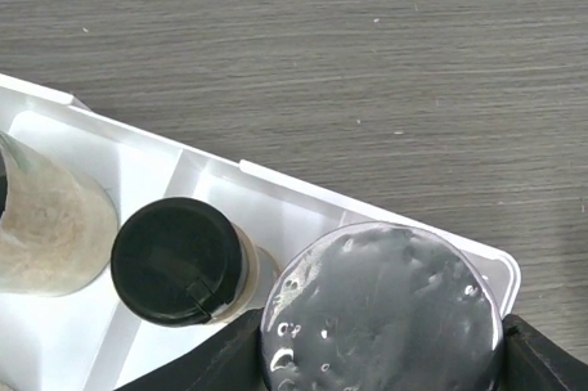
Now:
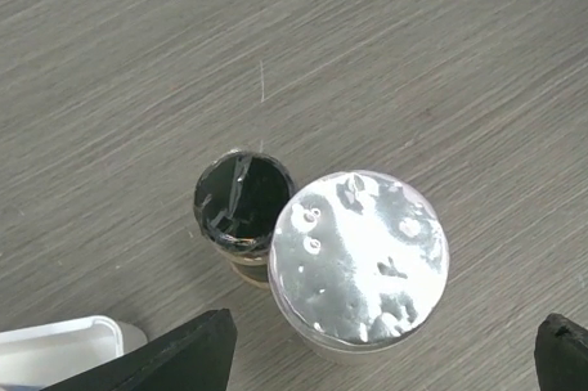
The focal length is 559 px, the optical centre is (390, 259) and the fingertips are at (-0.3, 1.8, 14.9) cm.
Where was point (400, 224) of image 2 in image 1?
out of view
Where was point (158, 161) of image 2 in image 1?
[584, 119]
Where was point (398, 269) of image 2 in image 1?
out of view
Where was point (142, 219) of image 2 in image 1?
[543, 168]
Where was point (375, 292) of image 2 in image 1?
out of view
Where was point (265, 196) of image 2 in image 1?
out of view
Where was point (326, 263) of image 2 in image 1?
out of view
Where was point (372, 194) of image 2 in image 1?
out of view
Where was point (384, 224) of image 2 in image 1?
out of view
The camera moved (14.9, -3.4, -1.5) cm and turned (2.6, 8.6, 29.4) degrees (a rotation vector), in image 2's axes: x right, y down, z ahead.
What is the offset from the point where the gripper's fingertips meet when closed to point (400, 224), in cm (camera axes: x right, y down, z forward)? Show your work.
In image 1: out of view, so can't triangulate
Estimated depth ~ 17.5 cm
Right of the camera = (x - centre x) * depth / focal length = (400 - 390) * 17.5 / 559 = 0.3 cm
Down from the camera = (y - centre y) * depth / focal length = (224 - 259) * 17.5 / 559 = -1.1 cm
Offset = (right, down, depth) - fingertips = (0.3, -1.1, 17.5) - (-0.3, 1.8, 14.9) = (0.6, -2.9, 2.6) cm
Between the fingers? no
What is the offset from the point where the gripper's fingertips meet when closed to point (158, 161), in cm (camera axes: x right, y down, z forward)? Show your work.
In image 1: (584, 119)
Lens distortion: small
Corrected for the turn = (584, 119) rotated by (-2.6, -8.6, -29.4) degrees = (413, 95)
Parallax in x = 413 - 158 = 255 px
Pixels from centre = 413 - 390 = 23 px
Depth = (focal length * move right - pixels from centre * move ahead) / parallax = (559 * 14.9 - 23 * (-1.5)) / 255 = (8329.1 - (-34.5)) / 255 = 8363.6 / 255 = 32.8 cm
Right of the camera = (x - centre x) * depth / focal length = (158 - 390) * 32.8 / 559 = -13.6 cm
Down from the camera = (y - centre y) * depth / focal length = (161 - 259) * 32.8 / 559 = -5.8 cm
Offset = (right, down, depth) - fingertips = (-13.6, -5.8, 32.8) - (-0.3, 1.8, 14.9) = (-13.3, -7.6, 17.9) cm
Between the fingers? no
